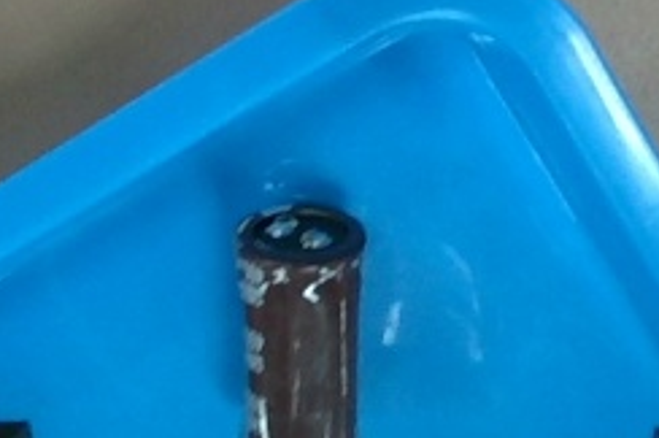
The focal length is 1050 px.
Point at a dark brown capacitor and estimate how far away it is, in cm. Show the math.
Pixel: (301, 252)
Opposite edges: (247, 350), (355, 350)
Apparent size = 355 - 247 = 108 px
Real size ≈ 2.4 cm
Depth = focal length · real size / apparent size = 1050 · 2.4 / 108 = 23.3 cm
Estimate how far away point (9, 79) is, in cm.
24.0
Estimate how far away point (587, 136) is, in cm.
21.4
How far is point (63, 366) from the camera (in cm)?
26.2
